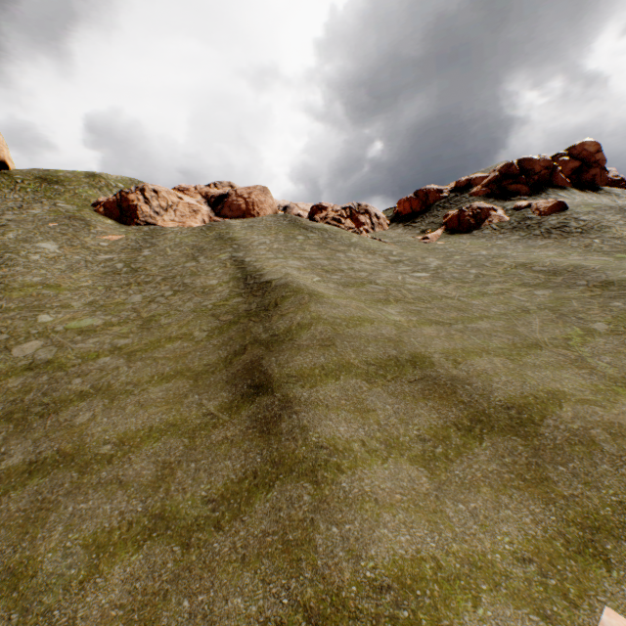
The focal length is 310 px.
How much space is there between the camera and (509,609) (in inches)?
212

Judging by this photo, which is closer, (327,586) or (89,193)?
(327,586)

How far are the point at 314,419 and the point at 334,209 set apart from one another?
4300 cm

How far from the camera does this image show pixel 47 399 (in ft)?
39.7

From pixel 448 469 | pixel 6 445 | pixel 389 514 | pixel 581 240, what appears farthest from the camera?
pixel 581 240

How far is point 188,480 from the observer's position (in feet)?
27.0

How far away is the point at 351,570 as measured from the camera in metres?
5.75

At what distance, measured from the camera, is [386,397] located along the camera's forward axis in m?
10.4

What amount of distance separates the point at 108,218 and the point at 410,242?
129 ft

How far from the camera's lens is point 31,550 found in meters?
7.10

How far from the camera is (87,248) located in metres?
30.2

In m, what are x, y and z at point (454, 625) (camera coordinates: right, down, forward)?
(2.25, 4.98, 4.99)

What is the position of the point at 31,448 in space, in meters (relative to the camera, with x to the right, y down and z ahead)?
(-8.93, 4.30, 9.94)

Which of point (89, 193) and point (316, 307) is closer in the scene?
point (316, 307)

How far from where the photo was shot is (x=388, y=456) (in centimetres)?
843

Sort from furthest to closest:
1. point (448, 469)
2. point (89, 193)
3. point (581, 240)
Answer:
point (89, 193) > point (581, 240) > point (448, 469)

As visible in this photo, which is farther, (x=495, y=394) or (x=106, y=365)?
(x=106, y=365)

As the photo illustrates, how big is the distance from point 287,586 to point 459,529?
374 centimetres

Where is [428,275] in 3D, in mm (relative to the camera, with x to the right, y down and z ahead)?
(9078, -2950, 24516)

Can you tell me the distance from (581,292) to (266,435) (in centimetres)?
1996

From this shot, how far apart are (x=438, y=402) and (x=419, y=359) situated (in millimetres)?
2172

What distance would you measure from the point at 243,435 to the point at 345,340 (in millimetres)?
5601

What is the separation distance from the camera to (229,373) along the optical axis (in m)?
12.4
